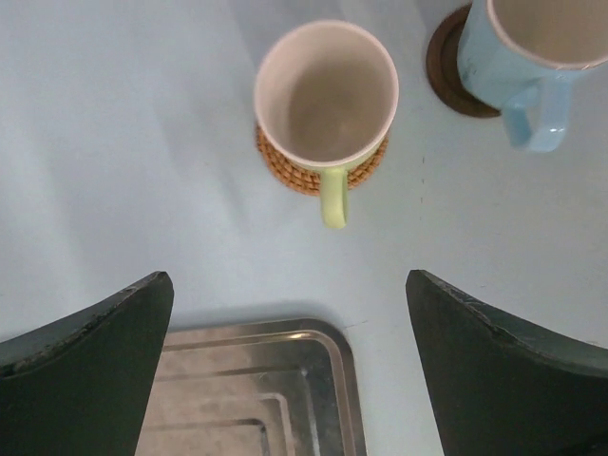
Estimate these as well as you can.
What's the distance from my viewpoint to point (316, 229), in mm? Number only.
342

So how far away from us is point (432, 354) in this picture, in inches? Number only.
4.9

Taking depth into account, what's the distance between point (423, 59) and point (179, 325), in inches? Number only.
11.9

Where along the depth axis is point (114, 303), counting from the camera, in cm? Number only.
10.7

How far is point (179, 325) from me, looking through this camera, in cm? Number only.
35.7

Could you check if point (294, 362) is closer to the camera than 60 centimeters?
Yes

